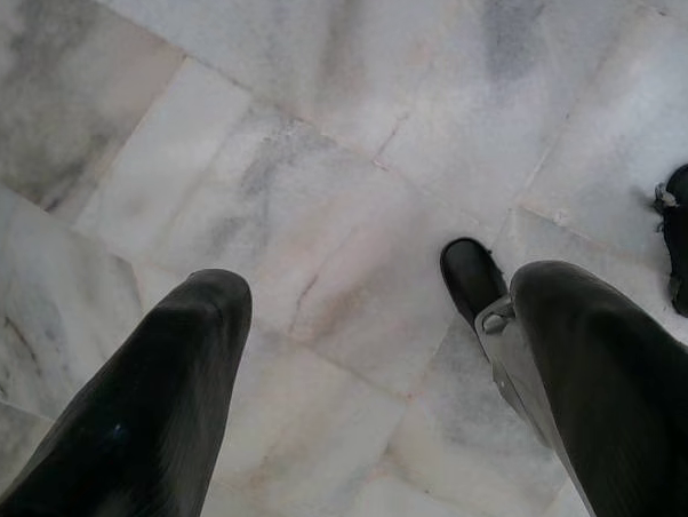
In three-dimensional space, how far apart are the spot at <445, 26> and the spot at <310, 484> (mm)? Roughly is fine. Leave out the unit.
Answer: 655
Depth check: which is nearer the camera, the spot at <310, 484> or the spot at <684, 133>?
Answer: spot at <684, 133>
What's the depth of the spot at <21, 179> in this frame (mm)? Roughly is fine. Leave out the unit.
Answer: 712
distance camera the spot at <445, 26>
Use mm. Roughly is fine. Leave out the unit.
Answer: 592
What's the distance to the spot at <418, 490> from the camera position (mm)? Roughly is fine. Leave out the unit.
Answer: 659
